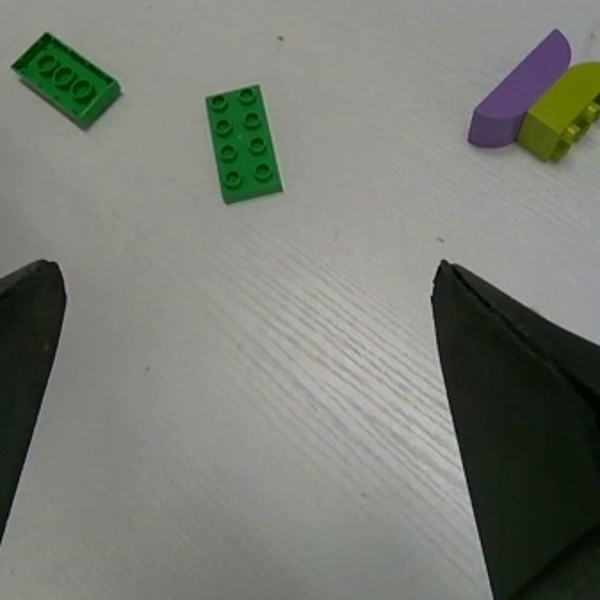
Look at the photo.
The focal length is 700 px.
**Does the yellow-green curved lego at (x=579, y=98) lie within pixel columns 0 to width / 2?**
no

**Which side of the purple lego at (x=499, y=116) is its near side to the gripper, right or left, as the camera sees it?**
left

